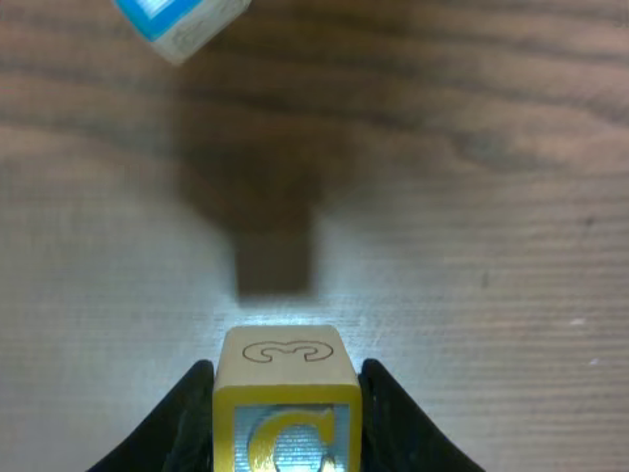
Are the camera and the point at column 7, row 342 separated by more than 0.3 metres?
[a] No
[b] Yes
[a] No
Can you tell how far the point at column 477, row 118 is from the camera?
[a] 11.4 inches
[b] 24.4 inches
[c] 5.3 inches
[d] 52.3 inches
[c] 5.3 inches
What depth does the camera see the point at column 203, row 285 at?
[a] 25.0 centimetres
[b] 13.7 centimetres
[b] 13.7 centimetres
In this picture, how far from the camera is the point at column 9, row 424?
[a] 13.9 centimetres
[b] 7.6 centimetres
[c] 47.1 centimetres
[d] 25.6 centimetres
[a] 13.9 centimetres
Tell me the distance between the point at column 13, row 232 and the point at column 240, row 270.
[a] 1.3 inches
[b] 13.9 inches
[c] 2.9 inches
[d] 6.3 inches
[c] 2.9 inches
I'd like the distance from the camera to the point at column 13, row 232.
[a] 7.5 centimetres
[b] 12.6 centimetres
[b] 12.6 centimetres
